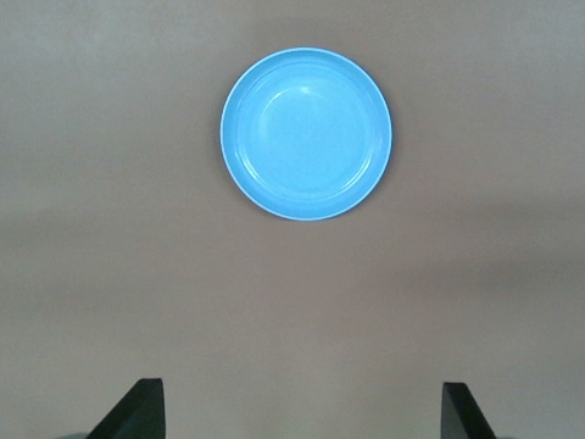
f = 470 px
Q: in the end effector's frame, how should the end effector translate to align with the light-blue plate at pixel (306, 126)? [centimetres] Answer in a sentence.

Pointing the fingers straight at the light-blue plate calls for a shift of 2.3cm to the left and 12.3cm up.

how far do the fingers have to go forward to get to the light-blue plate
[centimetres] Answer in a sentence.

The along-axis distance from the fingertips to the light-blue plate works out to 42.0cm.

